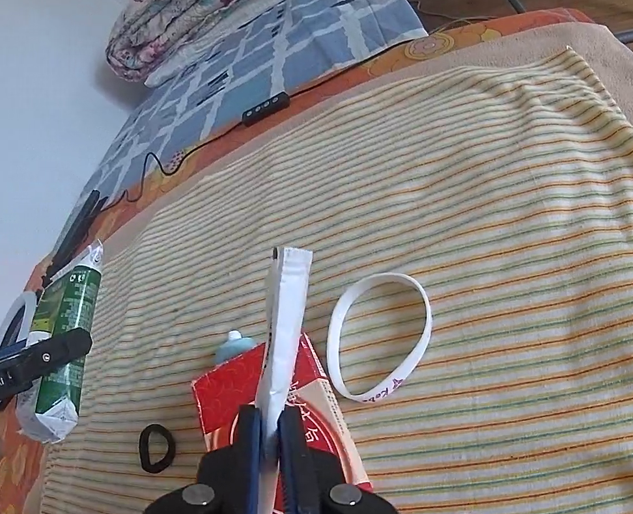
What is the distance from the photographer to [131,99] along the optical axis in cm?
133.1

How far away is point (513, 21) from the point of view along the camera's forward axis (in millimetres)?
372

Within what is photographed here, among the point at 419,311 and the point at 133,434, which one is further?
the point at 133,434

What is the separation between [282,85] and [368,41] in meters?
0.152

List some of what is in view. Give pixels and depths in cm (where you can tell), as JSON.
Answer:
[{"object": "flat white wrapper", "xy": [283, 328], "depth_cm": 11.7}, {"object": "red packet", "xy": [318, 412], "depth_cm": 18.9}, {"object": "striped cloth", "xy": [551, 249], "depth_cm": 19.5}, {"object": "white wristband", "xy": [379, 337], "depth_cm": 21.9}, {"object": "black ring", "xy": [156, 447]}, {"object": "small blue bottle", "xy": [233, 347], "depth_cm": 24.7}]

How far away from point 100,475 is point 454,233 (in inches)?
13.13

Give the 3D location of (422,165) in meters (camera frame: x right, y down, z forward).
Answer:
(0.076, -0.066, 0.275)

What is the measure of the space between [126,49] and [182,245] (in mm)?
1097

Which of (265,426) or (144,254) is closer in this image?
(265,426)

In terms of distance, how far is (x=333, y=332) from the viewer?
0.741 ft

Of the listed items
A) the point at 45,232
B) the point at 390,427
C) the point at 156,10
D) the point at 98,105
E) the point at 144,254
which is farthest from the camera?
the point at 98,105

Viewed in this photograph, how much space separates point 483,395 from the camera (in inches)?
6.82

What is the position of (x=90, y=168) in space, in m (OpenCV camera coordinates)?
(-0.696, -0.303, 1.101)

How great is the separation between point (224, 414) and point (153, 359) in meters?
0.134

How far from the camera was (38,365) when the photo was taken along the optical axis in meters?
0.181

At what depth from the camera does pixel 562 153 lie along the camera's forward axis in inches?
8.66

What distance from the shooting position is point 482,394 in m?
0.174

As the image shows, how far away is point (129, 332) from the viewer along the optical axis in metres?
0.353
